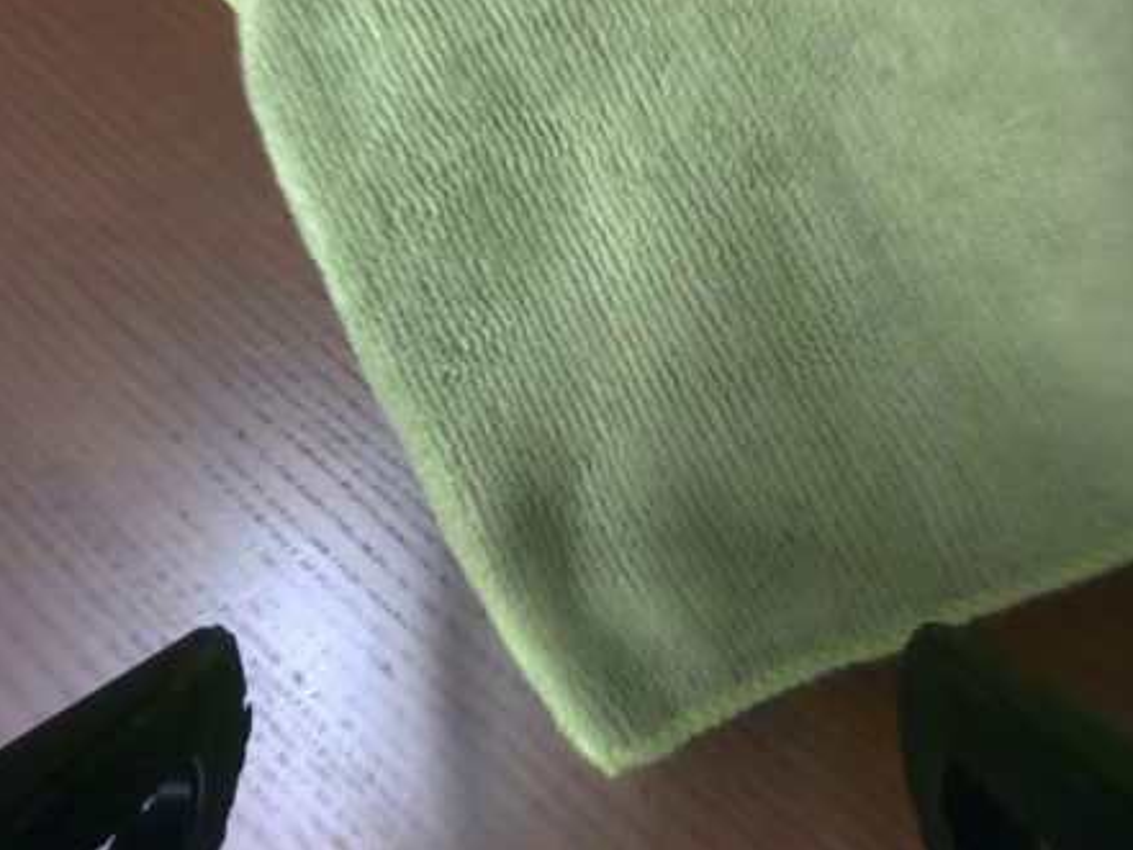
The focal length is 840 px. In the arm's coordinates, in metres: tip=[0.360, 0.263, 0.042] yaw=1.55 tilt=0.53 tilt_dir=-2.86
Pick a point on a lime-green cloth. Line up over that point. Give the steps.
Lime-green cloth: at (851, 234)
Where the gripper would land: (607, 617)
Offset right in the image ~ 0.041 m
Offset up in the image ~ 0.064 m
Image right, in the arm's axes = (cos(yaw), sin(yaw)) = (cos(1.55), sin(1.55)) = (0.021, 1.000)
Image up, in the arm's axes = (-sin(yaw), cos(yaw)) = (-1.000, 0.021)
Move = offset right * image right + offset up * image up = 0.041 * (0.021, 1.000) + 0.064 * (-1.000, 0.021) = (-0.063, 0.042) m
Goal = tip + move = (0.360, 0.263) + (-0.063, 0.042) = (0.297, 0.305) m
Distance to move = sqrt((-0.063)**2 + 0.042**2) = 0.076 m
Lined up before the move (within 0.02 m)? 0.076 >= 0.02, so no
